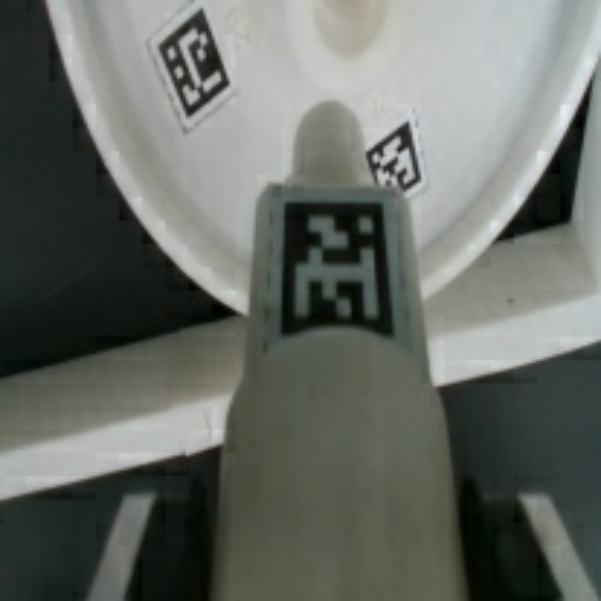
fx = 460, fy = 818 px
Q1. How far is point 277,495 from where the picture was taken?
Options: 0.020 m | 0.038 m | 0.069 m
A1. 0.069 m

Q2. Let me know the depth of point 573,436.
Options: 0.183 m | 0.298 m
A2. 0.298 m

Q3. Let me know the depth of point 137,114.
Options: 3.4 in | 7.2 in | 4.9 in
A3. 7.2 in

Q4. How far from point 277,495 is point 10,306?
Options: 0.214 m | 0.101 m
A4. 0.214 m

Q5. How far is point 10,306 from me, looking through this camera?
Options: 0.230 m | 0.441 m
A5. 0.230 m

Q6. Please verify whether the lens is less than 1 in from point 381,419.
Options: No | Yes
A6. No

